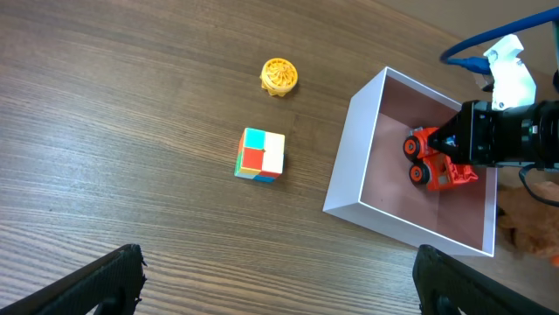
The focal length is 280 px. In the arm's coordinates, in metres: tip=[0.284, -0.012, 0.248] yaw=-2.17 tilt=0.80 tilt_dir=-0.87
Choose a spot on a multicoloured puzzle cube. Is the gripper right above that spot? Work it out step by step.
Multicoloured puzzle cube: pixel (260, 144)
Spot straight below the gripper: (217, 250)
Error right in the picture ~ 0.036 m
Error up in the picture ~ 0.119 m
Picture right, in the arm's axes = (cos(yaw), sin(yaw)) = (cos(-2.17), sin(-2.17)) = (-0.564, -0.826)
Picture up, in the arm's axes = (-sin(yaw), cos(yaw)) = (0.826, -0.564)
Move = error right * picture right + error up * picture up = 0.036 * (-0.564, -0.826) + 0.119 * (0.826, -0.564) = (0.078, -0.097) m
Target = tip + move = (0.284, -0.012) + (0.078, -0.097) = (0.362, -0.109) m
Distance to move = sqrt(0.078**2 + (-0.097)**2) = 0.124 m
Lined up (within 0.02 m)? 0.124 >= 0.02, so no
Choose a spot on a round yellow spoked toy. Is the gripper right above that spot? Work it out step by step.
Round yellow spoked toy: pixel (278, 75)
Spot straight below the gripper: (217, 250)
Error right in the picture ~ 0.063 m
Error up in the picture ~ 0.234 m
Picture right, in the arm's axes = (cos(yaw), sin(yaw)) = (cos(-2.17), sin(-2.17)) = (-0.564, -0.826)
Picture up, in the arm's axes = (-sin(yaw), cos(yaw)) = (0.826, -0.564)
Move = error right * picture right + error up * picture up = 0.063 * (-0.564, -0.826) + 0.234 * (0.826, -0.564) = (0.158, -0.184) m
Target = tip + move = (0.284, -0.012) + (0.158, -0.184) = (0.442, -0.196) m
Distance to move = sqrt(0.158**2 + (-0.184)**2) = 0.243 m
Lined up (within 0.02 m)? 0.243 >= 0.02, so no
